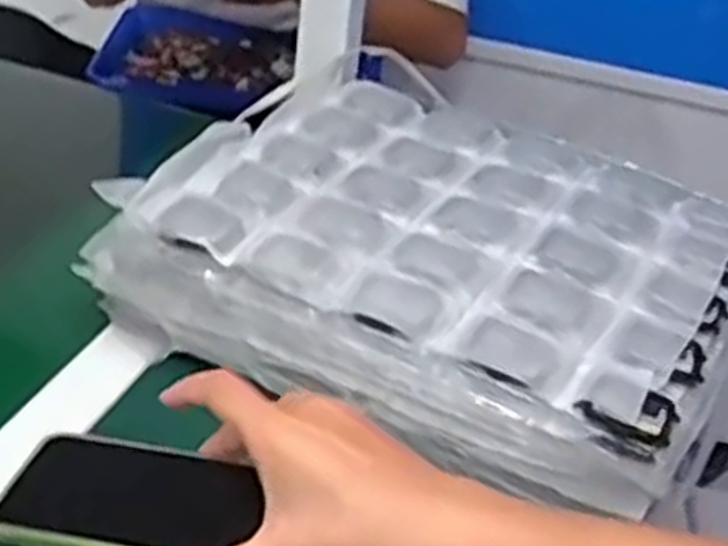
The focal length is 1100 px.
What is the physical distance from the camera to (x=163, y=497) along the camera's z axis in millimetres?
554

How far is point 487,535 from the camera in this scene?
449 mm

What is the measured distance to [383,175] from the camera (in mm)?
689

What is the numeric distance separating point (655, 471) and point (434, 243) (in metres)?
0.18

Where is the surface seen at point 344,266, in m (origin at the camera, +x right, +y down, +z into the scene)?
(-0.011, -0.003, 0.597)

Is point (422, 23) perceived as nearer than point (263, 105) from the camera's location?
No

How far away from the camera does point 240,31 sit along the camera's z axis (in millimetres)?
1241

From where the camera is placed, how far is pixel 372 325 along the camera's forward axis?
0.56 meters

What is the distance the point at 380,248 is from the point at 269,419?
0.571 feet

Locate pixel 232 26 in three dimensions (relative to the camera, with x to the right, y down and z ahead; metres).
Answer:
(-0.149, -0.277, 1.253)

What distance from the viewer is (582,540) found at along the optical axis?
45.0 centimetres

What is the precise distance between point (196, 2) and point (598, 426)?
888mm

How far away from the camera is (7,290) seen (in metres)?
1.07

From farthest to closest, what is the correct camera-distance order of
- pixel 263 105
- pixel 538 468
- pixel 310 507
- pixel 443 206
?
pixel 263 105
pixel 443 206
pixel 538 468
pixel 310 507

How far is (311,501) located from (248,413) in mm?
48

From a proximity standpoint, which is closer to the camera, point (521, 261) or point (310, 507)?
point (310, 507)

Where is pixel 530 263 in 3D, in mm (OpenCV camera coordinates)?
(93, -5, 620)

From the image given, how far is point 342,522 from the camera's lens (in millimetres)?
455

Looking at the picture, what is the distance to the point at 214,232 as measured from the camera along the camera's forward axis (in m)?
0.61

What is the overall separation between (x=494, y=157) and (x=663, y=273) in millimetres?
150

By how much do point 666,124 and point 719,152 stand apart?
6.7 cm

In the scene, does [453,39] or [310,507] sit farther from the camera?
[453,39]

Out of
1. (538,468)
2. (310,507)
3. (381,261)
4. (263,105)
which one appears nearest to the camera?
(310,507)
